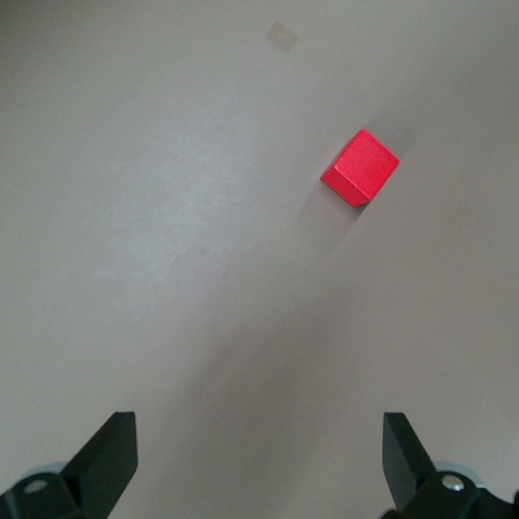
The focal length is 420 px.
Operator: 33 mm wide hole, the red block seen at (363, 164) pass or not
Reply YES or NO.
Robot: NO
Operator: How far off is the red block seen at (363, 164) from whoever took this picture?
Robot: 387 mm
